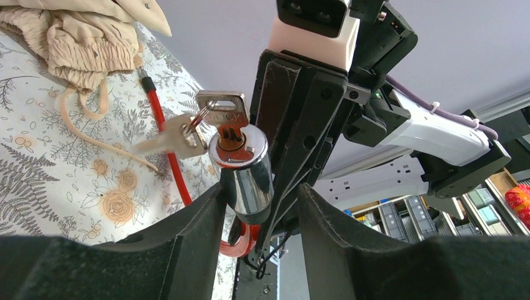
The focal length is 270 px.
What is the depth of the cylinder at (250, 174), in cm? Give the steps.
True span ≈ 2.3 cm
Opposite edges: (221, 183), (271, 169)
Apparent span = √((271 - 221)² + (183 - 169)²) = 52 px
Distance from the camera = focal length × true span / apparent span = 270 × 2.3 / 52 = 11.9 cm
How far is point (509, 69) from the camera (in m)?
0.626
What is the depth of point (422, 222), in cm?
371.9
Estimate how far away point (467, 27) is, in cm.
56.1
